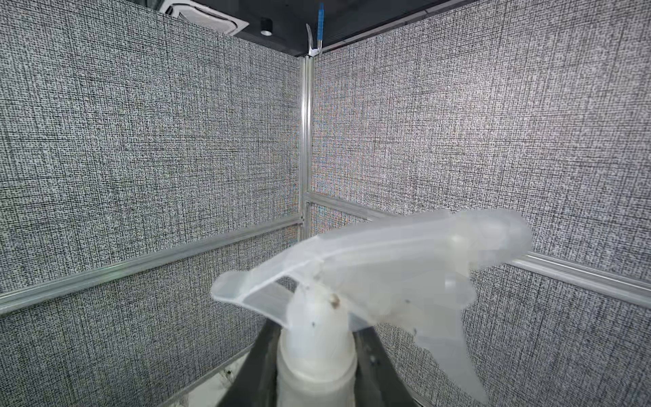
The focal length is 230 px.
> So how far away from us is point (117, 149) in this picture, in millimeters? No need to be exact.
520mm.
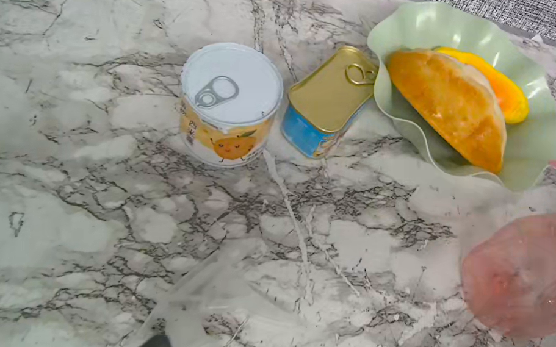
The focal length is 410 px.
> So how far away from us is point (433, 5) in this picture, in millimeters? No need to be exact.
420mm.
